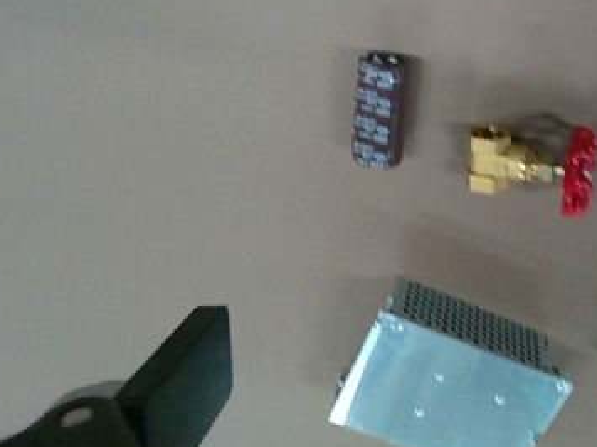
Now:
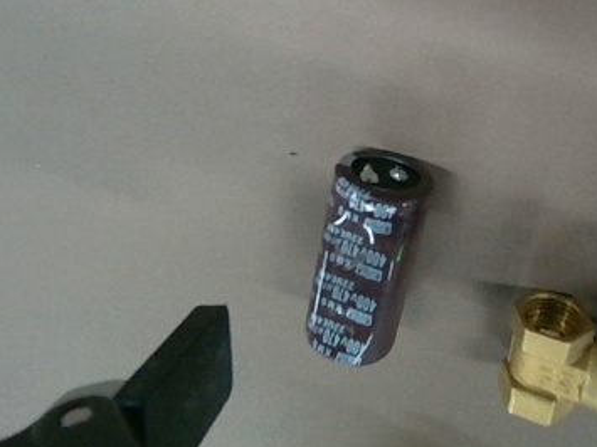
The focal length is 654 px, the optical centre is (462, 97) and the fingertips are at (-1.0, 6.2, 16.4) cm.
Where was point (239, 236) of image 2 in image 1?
[309, 111]
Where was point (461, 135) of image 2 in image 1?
[426, 37]
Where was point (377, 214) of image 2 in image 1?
[383, 77]
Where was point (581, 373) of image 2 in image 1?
[505, 160]
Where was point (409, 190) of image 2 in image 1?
[399, 65]
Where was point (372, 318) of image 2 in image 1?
[388, 139]
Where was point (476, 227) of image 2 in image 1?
[441, 91]
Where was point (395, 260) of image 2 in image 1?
[396, 104]
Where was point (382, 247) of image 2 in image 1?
[388, 97]
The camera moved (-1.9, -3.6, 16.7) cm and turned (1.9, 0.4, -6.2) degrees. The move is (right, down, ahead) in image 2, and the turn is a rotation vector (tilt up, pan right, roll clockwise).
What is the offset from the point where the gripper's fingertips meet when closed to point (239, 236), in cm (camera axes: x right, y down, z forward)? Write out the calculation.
In image 1: (309, 111)
Lens distortion: small
Without the rotation = (309, 111) rotated by (-1.9, -0.4, 6.2) degrees = (302, 116)
Shift in y = 116 - 236 = -120 px
Pixels from centre = 116 - 97 = 19 px
Depth = (focal length × move down - pixels from centre × move ahead) / shift = (654 × (-3.6) - 19 × 16.7) / (-120) = (-2354.4 - 317.3) / (-120) = -2671.7 / (-120) = 22.3 cm
Right of the camera = (x - centre x) × depth / focal length = (239 - 462) × 22.3 / 654 = -7.6 cm
Down from the camera = (y - centre y) × depth / focal length = (236 - 97) × 22.3 / 654 = 4.7 cm
From the fingertips = (right, down, depth) - fingertips = (-7.6, 4.7, 22.3) - (-1.0, 6.2, 16.4) = (-6.6, -1.5, 5.9) cm
Is that point where the fingertips would close? no
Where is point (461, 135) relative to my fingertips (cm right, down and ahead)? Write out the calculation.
In image 1: (426, 37)
Lens distortion: small
Without the rotation = (426, 37) rotated by (-1.9, -0.4, 6.2) degrees = (427, 55)
Shift in y = 55 - 135 = -80 px
Pixels from centre = 55 - 97 = -42 px
Depth = (focal length × move down - pixels from centre × move ahead) / shift = (654 × (-3.6) - (-42) × 16.7) / (-80) = (-2354.4 - (-701.4)) / (-80) = -1653 / (-80) = 20.7 cm
Right of the camera = (x - centre x) × depth / focal length = (461 - 462) × 20.7 / 654 = 0.0 cm
Down from the camera = (y - centre y) × depth / focal length = (135 - 97) × 20.7 / 654 = 1.2 cm
From the fingertips = (right, down, depth) - fingertips = (0.0, 1.2, 20.7) - (-1.0, 6.2, 16.4) = (1.0, -5.0, 4.3) cm
Is that point where the fingertips would close? no
